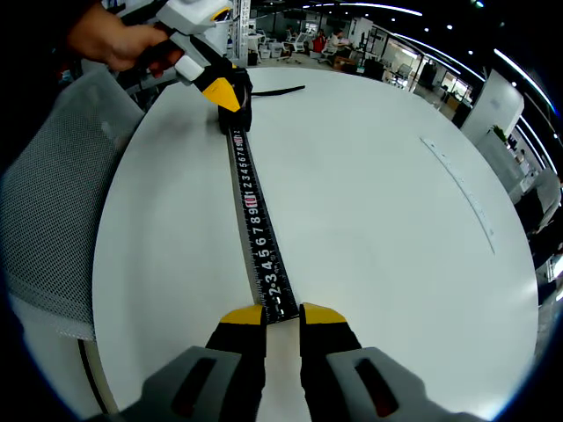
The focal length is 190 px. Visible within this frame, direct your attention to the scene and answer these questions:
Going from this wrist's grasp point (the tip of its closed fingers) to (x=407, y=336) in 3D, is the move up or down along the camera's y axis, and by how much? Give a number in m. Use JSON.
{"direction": "down", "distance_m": 0.048}

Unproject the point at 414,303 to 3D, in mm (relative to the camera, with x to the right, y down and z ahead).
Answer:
(125, 84, 134)

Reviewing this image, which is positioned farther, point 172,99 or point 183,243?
point 172,99

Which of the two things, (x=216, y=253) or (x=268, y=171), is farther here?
(x=268, y=171)

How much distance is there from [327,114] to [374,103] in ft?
0.70

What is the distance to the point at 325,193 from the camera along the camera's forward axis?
190mm

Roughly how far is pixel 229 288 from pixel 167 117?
1.085 ft

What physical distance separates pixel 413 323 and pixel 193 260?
0.21 meters

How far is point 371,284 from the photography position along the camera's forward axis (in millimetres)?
143

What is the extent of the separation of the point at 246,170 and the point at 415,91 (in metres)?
5.83

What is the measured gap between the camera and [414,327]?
121mm

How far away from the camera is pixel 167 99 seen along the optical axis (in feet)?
1.02

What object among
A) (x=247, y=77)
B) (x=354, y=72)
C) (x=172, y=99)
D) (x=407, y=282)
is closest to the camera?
(x=407, y=282)

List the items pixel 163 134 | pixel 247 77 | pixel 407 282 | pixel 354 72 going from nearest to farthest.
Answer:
1. pixel 407 282
2. pixel 247 77
3. pixel 163 134
4. pixel 354 72

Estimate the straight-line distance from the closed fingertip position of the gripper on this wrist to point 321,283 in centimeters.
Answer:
3.1

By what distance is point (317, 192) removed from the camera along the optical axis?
189mm

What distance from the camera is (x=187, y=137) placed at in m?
0.23

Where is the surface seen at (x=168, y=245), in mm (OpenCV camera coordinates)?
(-106, 25, 143)

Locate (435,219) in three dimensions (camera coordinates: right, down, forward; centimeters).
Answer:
(20.5, 0.2, 19.2)

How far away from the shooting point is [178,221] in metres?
0.16

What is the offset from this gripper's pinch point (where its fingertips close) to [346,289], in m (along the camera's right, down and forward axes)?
(0.046, -0.002, 0.014)

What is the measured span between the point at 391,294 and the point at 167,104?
51.1 centimetres

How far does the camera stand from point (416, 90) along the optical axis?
3223mm

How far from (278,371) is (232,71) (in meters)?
0.31

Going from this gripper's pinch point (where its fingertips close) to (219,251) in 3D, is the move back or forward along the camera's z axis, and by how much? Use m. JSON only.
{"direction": "forward", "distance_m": 0.021}

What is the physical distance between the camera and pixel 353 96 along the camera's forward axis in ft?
1.24
